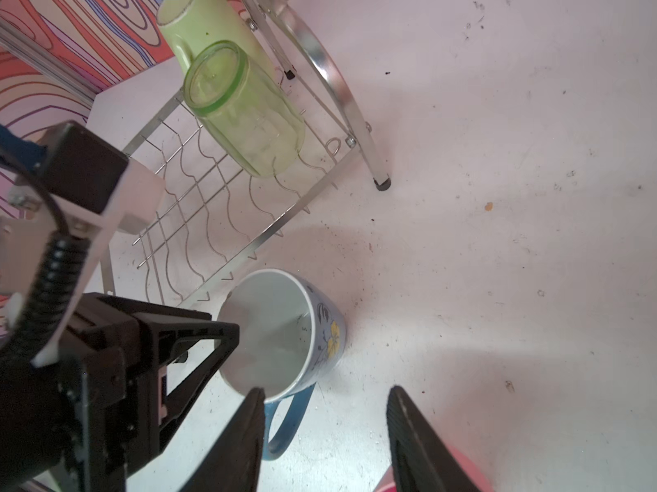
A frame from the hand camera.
Tell me if point 20,20 is farther away than point 128,351.
yes
Determine the distance from point 128,351 to point 20,20. I need it in cm. Round it. Write numbers in words.
eighty-three centimetres
Check which of point 29,313 and point 245,58 is farther from the camera.
point 245,58
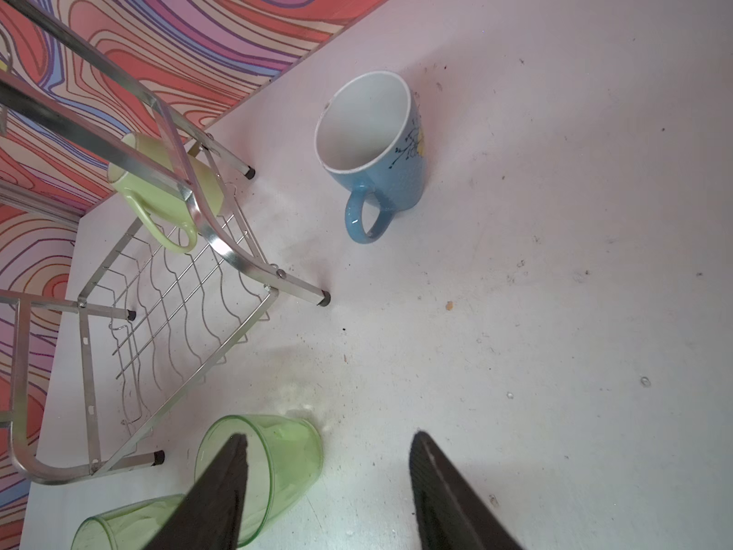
Tell me if point 252,202 is farther away than point 166,206.
yes
Determine the distance from point 636,305 to point 252,202. I need it in cm. Round it. Write numbers in words.
forty-one centimetres
Check which of point 303,153 and point 450,264 is farther from the camera.
point 303,153
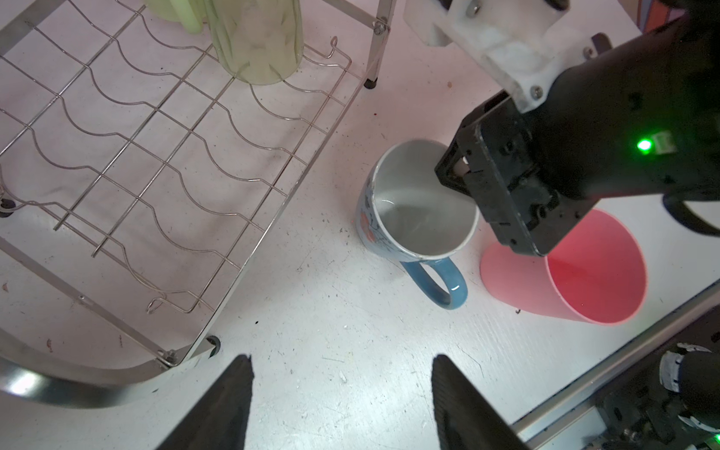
Tell me if point 614,178 is farther away than point 193,394.
no
Determine the distance from point 614,178 to point 44,316. I need it in cm. Round it. Write numbers in words.
forty centimetres
Check which of point 497,440 and point 142,221 is farther from the camera.
point 142,221
